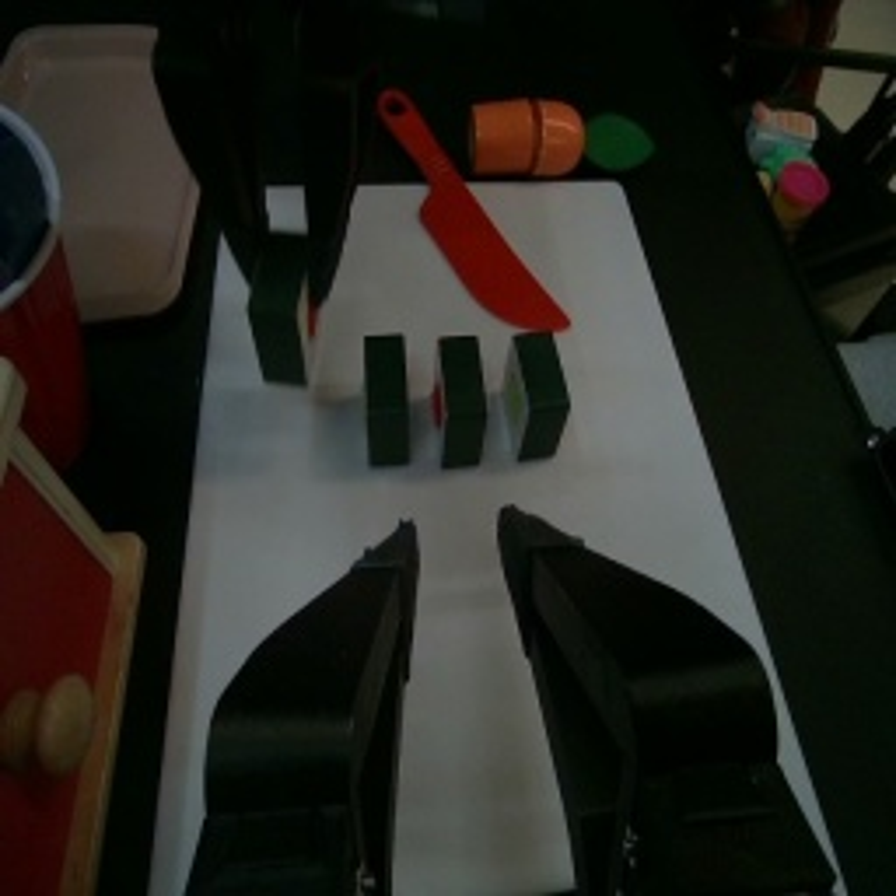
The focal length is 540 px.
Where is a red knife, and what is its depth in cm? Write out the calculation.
Pixel: (467, 229)
Edge pixels: (430, 241), (482, 204)
Apparent size = √((482 - 430)² + (241 - 204)²) = 64 px
Actual size ≈ 3.7 cm
Distance from the camera = focal length × actual size / apparent size = 540 × 3.7 / 64 = 31.2 cm
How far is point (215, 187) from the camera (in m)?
0.192
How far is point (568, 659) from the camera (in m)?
0.097
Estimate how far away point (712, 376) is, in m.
0.289
